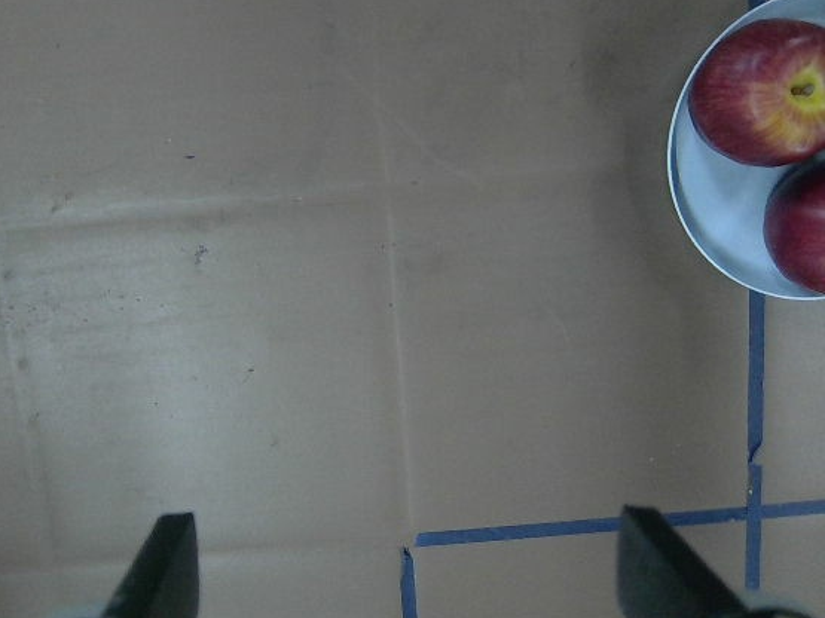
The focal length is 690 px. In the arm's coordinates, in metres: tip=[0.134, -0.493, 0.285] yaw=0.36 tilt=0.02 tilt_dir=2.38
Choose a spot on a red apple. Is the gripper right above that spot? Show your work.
Red apple: at (757, 92)
Where the gripper would land: (376, 324)
Offset right in the picture ≈ 0.198 m
Offset up in the picture ≈ 0.129 m
Picture right, in the arm's axes = (cos(yaw), sin(yaw)) = (cos(0.36), sin(0.36)) = (0.936, 0.352)
Picture up, in the arm's axes = (-sin(yaw), cos(yaw)) = (-0.352, 0.936)
Move = offset right × picture right + offset up × picture up = 0.198 × (0.936, 0.352) + 0.129 × (-0.352, 0.936) = (0.140, 0.190) m
New position = tip + move = (0.134, -0.493) + (0.140, 0.190) = (0.274, -0.303) m
Length of the move = √(0.140² + 0.190²) = 0.236 m
Lined up (within 0.02 m)? 0.236 ≥ 0.02, so no
